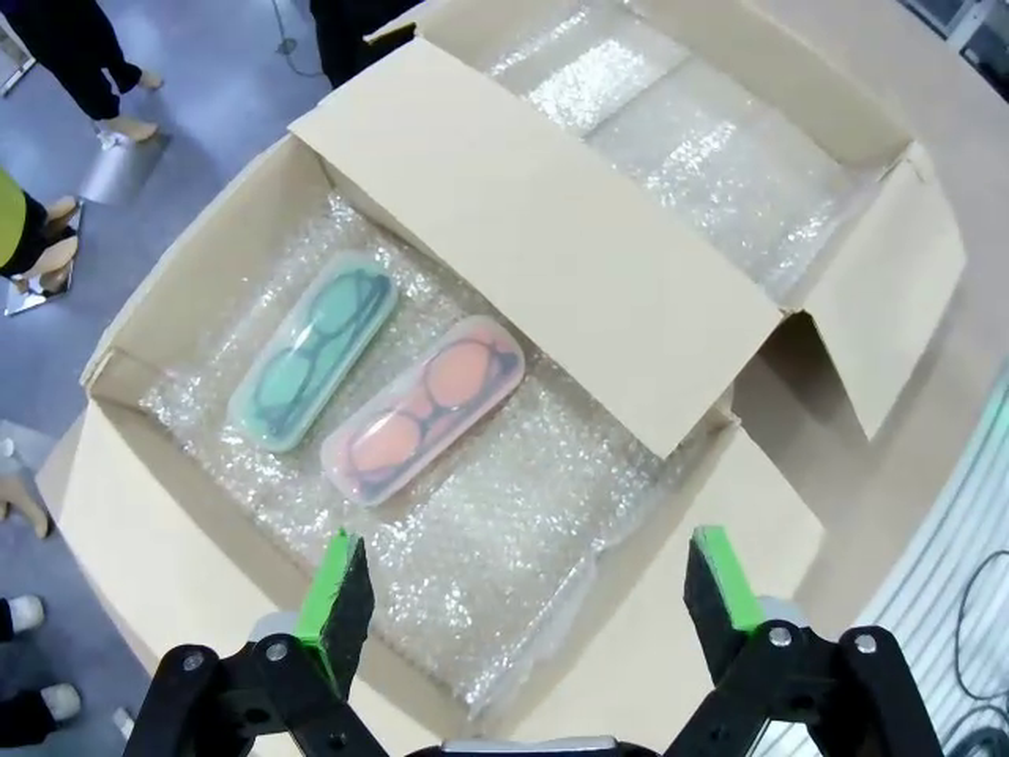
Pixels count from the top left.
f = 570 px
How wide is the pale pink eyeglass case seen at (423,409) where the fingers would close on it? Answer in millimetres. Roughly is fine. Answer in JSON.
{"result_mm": 67}

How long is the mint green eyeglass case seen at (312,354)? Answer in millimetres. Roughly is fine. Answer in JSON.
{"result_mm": 172}

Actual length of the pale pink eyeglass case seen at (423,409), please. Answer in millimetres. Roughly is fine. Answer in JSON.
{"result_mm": 173}

